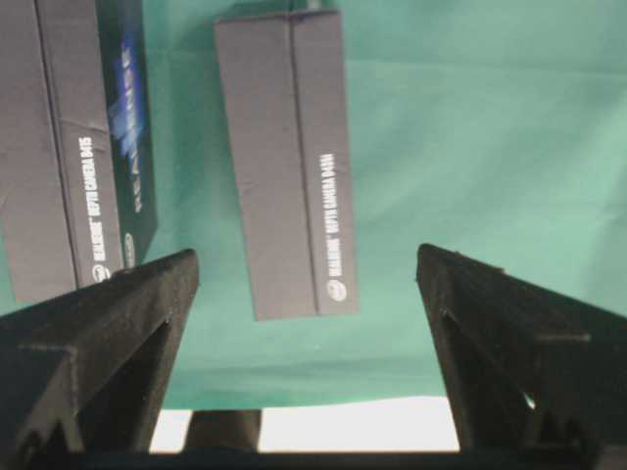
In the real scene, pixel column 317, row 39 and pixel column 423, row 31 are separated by 0.11 metres, point to point.
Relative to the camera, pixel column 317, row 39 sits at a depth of 0.26 metres.
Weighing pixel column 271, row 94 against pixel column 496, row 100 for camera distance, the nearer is pixel column 271, row 94.
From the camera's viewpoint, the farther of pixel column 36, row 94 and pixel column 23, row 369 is pixel column 36, row 94.
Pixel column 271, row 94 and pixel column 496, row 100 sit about 0.15 metres from each other.
